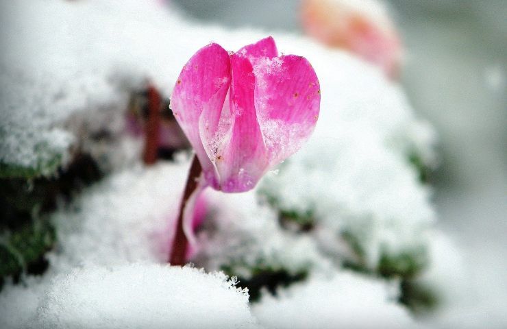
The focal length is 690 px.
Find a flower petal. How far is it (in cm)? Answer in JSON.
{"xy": [241, 134], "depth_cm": 10.8}
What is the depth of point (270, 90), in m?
0.106
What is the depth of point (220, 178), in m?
0.111
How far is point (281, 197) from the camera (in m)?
0.151
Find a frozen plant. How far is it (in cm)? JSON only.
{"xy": [240, 119], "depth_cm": 10.6}
